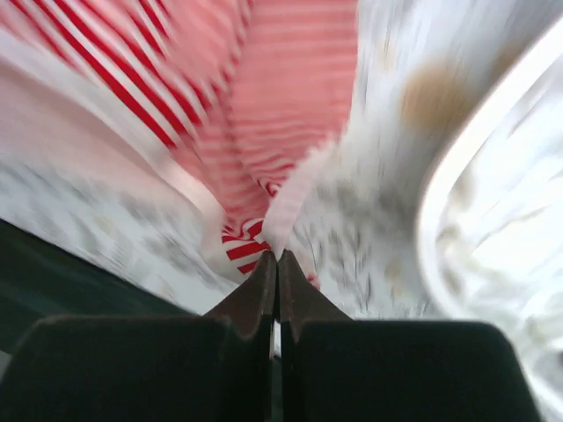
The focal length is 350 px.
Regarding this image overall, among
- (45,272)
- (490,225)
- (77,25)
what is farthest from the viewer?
(45,272)

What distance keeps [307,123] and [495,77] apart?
13.2 cm

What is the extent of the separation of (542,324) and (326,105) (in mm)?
229

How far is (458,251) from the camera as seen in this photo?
0.194m

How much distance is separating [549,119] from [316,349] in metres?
0.205

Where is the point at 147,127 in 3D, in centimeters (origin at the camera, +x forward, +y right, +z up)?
(24.9, -9.7, 6.4)

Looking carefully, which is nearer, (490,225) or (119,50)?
(490,225)

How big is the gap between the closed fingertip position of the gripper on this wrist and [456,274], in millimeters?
107

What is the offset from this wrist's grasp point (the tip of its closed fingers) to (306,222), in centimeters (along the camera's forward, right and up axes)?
(12.0, 2.1, 1.3)

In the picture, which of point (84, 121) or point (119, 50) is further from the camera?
point (84, 121)

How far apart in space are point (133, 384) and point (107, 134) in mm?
268

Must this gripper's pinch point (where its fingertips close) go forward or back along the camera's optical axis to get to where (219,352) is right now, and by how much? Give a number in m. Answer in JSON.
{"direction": "back", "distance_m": 0.114}

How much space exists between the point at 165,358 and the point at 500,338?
3.2 cm

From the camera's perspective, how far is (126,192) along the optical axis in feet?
0.895

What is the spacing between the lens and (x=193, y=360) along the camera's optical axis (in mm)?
31

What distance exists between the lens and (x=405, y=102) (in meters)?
0.241

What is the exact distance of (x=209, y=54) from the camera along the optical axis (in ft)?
0.754

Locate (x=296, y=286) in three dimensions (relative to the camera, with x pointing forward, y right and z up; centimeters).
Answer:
(10.1, 0.4, -2.1)

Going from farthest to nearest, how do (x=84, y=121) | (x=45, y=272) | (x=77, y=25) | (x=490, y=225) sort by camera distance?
(x=45, y=272), (x=84, y=121), (x=77, y=25), (x=490, y=225)

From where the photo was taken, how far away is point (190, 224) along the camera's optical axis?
0.276 metres

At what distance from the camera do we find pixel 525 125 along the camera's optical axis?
0.556 feet

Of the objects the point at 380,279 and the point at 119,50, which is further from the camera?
the point at 380,279

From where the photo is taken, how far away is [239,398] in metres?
0.051

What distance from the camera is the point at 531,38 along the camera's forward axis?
0.226 meters

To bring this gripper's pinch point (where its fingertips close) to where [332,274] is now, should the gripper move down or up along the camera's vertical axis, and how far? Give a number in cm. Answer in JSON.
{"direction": "down", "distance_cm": 2.9}

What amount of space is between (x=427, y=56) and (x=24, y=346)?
26.4cm

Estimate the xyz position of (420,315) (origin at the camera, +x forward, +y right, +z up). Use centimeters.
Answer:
(28.4, 11.4, -8.3)
